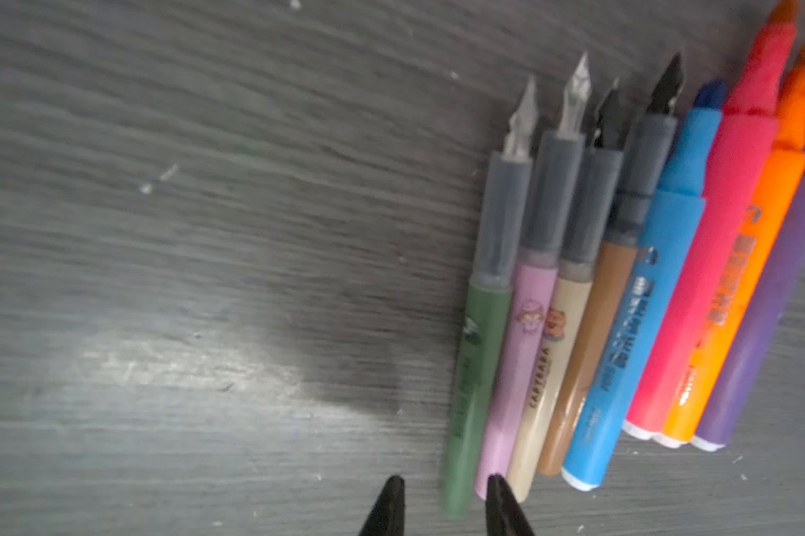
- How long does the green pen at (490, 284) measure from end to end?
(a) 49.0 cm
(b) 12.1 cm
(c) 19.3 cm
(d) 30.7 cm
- b
